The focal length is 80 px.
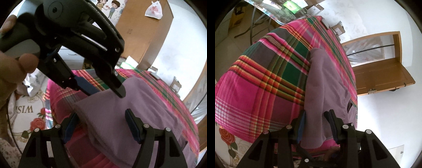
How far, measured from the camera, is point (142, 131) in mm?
65

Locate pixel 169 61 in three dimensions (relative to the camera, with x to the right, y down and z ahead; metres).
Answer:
(1.227, -0.522, 1.038)

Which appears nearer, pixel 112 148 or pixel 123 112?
pixel 112 148

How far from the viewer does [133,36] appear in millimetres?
997

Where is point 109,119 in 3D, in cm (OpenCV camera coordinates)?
(0.8, 4.0, 10.0)

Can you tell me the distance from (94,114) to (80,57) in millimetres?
946

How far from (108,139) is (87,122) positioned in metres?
0.03

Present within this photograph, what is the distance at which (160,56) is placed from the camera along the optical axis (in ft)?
3.84

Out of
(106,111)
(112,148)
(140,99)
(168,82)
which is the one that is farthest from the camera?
(168,82)

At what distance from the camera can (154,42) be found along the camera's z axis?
86.6 cm

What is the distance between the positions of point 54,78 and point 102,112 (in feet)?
0.28

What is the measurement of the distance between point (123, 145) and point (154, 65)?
5.495 ft

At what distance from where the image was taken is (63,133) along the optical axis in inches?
2.41

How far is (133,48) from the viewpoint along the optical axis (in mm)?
1054

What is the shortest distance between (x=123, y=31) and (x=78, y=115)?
151.0cm

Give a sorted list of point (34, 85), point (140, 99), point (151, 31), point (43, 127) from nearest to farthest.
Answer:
point (140, 99) < point (43, 127) < point (34, 85) < point (151, 31)

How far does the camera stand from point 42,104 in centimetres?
37.1

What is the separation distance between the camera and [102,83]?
0.20 m

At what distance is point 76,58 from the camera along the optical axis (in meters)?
0.88

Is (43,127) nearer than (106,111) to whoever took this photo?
No

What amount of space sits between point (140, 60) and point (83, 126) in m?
1.18

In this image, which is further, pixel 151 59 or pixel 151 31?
pixel 151 59

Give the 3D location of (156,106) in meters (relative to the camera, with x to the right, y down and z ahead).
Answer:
(0.129, 0.044, 0.158)
